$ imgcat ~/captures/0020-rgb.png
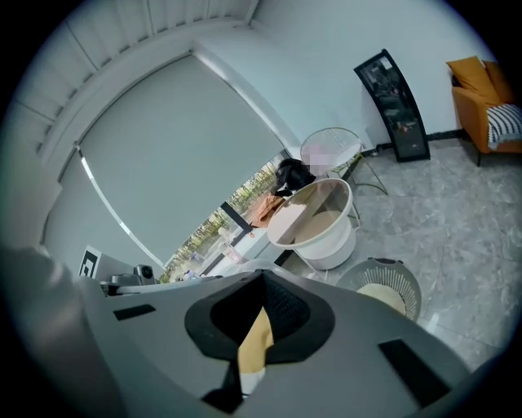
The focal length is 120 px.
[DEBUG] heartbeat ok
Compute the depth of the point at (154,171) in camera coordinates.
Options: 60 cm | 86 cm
86 cm
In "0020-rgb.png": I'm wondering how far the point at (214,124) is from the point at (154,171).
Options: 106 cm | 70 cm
70 cm
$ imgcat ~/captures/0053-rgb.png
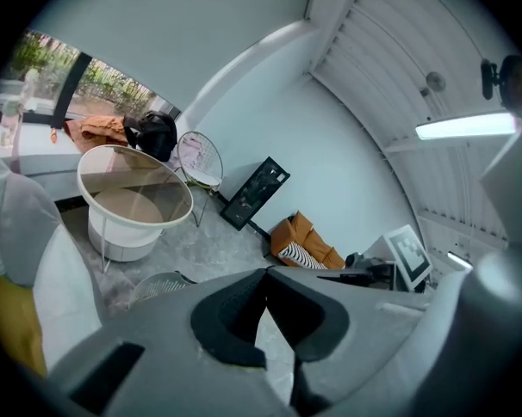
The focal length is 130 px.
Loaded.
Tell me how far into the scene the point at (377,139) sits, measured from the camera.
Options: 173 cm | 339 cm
173 cm
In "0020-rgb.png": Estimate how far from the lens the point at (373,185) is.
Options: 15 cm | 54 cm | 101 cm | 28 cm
101 cm
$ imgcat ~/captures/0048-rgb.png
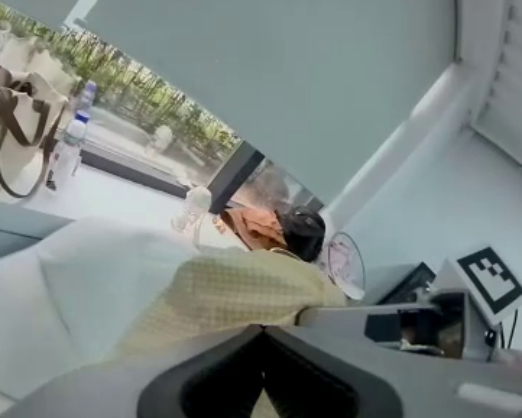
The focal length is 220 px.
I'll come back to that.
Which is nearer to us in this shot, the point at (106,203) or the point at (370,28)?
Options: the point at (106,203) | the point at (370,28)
the point at (106,203)
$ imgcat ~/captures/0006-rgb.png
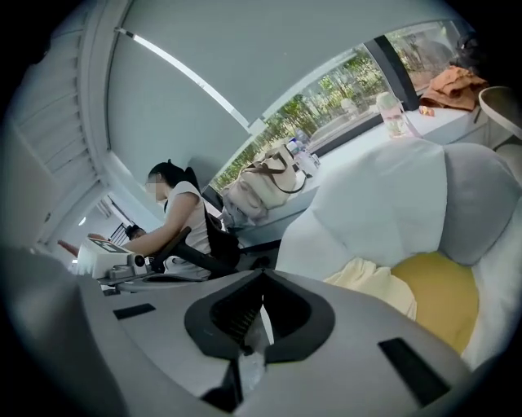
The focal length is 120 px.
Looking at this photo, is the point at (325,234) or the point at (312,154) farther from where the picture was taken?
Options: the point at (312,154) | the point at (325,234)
the point at (312,154)
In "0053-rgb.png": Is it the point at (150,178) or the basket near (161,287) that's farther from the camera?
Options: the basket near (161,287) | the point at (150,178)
the point at (150,178)
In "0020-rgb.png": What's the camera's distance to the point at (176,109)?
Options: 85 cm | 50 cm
85 cm
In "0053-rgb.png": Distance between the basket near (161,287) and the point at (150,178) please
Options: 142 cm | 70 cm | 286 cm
70 cm
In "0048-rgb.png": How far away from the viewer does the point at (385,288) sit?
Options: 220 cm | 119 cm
220 cm
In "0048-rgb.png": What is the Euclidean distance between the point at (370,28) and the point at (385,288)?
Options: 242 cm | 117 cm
242 cm
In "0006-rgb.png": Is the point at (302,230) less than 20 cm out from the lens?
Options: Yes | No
No
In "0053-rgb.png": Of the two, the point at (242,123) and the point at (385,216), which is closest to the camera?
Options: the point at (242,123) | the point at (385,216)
the point at (242,123)
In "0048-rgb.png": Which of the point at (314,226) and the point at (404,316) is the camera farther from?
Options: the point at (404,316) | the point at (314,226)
the point at (314,226)
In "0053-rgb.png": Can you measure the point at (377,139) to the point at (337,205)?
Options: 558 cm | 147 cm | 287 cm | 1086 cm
147 cm
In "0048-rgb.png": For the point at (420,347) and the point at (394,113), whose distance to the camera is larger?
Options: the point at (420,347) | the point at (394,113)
the point at (394,113)
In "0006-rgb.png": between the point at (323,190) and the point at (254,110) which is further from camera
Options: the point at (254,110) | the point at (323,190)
the point at (254,110)
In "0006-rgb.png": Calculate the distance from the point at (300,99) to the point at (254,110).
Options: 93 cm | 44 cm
44 cm
